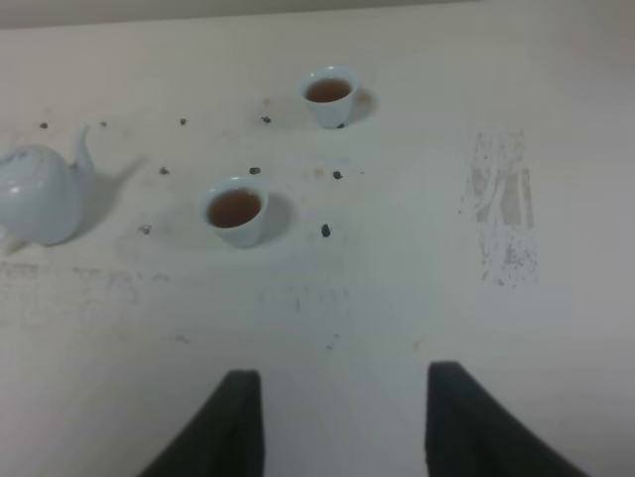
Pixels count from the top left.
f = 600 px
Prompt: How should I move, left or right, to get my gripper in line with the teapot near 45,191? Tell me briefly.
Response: Left, that's it.

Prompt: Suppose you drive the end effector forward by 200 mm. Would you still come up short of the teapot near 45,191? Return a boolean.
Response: true

